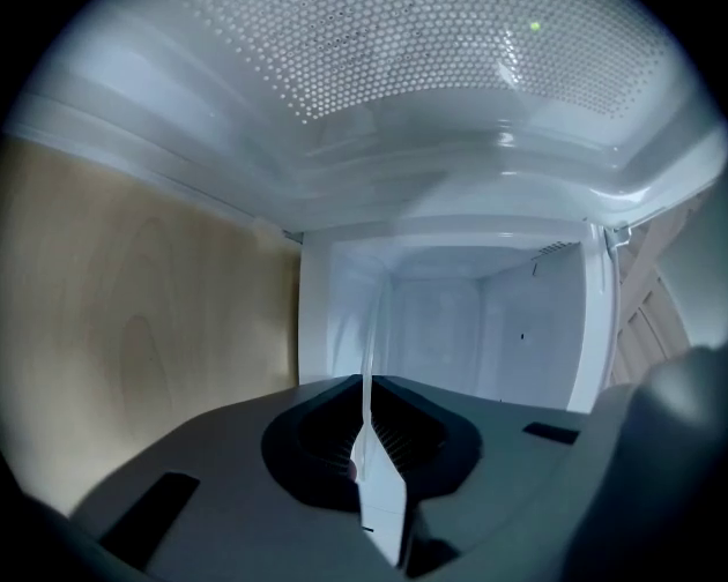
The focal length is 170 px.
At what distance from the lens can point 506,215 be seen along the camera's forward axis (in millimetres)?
78

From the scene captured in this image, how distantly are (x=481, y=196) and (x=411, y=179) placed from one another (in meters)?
0.036

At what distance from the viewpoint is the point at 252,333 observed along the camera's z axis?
0.117m

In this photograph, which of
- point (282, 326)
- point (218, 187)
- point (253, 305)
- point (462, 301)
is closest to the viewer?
point (218, 187)

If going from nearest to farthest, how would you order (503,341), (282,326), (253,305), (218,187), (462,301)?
(218,187)
(253,305)
(282,326)
(503,341)
(462,301)

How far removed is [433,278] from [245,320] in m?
0.314

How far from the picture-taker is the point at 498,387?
0.707ft

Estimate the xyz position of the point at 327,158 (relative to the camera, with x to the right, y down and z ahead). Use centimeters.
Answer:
(-1.5, -5.5, 6.3)

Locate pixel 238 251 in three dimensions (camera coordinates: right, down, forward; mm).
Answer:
(-87, -28, 105)

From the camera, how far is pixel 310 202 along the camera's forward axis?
0.286ft

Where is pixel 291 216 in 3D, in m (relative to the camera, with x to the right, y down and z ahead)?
(-0.046, -0.047, 0.101)

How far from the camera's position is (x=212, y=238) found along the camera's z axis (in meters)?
0.086

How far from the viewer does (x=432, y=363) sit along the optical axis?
1.097 feet

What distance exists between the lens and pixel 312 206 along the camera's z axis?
0.297 ft

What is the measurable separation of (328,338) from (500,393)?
277 mm

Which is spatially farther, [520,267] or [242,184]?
[520,267]

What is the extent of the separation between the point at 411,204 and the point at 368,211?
0.99 inches

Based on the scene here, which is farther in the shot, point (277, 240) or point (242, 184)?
point (277, 240)

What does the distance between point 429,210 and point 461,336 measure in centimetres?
31.3

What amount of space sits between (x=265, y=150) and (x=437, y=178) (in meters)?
0.074

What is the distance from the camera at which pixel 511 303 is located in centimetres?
20.0

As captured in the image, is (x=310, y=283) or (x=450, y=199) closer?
(x=450, y=199)

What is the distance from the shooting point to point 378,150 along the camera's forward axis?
5.8 centimetres
